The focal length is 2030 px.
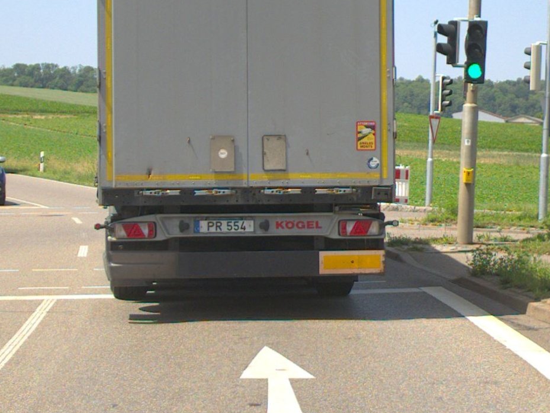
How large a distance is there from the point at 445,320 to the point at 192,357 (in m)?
3.38

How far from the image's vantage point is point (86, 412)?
38.4 ft

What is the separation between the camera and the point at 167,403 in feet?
39.8

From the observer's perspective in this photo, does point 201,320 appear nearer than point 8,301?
Yes

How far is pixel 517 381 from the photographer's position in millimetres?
13334

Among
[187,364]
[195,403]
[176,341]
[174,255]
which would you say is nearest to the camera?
[195,403]

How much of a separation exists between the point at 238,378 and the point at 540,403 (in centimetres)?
212

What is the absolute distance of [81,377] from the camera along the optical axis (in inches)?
528

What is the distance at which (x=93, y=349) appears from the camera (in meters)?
15.0

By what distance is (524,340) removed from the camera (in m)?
15.8

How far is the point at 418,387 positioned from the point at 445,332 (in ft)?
11.0

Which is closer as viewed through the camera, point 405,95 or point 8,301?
point 405,95

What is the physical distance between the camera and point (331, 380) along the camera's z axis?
13.3m

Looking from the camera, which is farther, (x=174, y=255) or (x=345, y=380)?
(x=174, y=255)

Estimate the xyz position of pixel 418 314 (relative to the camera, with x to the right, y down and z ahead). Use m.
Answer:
(1.26, 0.94, 17.85)

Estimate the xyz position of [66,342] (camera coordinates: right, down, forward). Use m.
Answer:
(-1.61, 1.04, 15.63)

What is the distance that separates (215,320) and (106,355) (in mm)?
2634

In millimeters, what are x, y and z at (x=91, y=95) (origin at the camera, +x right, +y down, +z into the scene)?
(-1492, -899, 16518)

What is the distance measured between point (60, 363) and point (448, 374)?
268 centimetres

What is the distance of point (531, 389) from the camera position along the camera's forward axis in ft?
42.9

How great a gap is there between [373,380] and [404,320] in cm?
418

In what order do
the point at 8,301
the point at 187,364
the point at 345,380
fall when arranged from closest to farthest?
the point at 345,380 < the point at 187,364 < the point at 8,301

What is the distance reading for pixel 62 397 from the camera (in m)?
12.4
